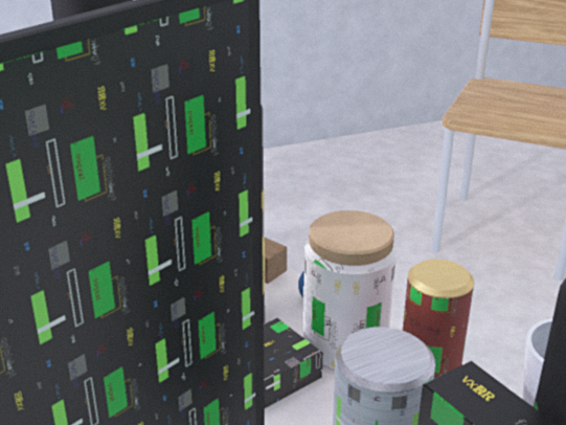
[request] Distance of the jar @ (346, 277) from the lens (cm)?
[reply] roughly 69.3 cm
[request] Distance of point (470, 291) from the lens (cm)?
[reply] roughly 64.2 cm
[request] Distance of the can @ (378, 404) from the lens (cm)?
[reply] roughly 58.0 cm
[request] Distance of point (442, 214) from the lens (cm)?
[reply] roughly 253.8 cm
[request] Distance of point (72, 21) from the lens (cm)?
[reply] roughly 32.6 cm
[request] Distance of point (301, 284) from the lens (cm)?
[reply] roughly 82.7 cm
